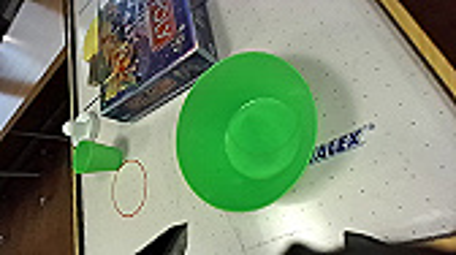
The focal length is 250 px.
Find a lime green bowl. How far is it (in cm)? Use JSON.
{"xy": [248, 123], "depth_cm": 38.0}
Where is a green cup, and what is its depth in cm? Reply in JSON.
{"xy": [99, 158], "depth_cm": 51.2}
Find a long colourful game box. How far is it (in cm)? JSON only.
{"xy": [156, 55], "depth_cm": 42.6}
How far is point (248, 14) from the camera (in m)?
0.410
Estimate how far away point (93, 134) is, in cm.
63.8
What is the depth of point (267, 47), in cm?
37.8
